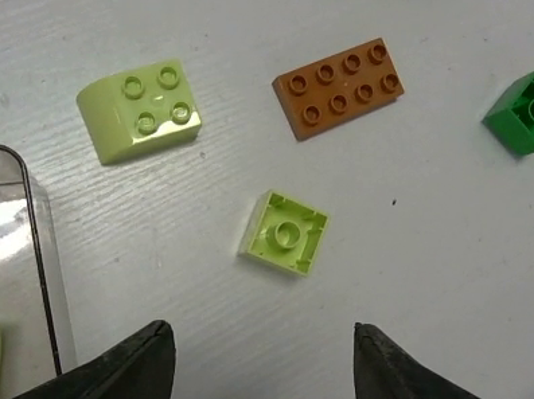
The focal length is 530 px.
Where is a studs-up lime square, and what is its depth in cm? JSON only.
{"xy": [139, 110], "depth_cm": 22.9}
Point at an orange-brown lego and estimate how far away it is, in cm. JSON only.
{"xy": [354, 82], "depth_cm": 26.8}
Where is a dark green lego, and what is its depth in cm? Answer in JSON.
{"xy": [530, 110], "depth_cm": 29.5}
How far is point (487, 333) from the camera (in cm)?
30.1
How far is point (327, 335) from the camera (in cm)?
27.4
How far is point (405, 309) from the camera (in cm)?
28.6
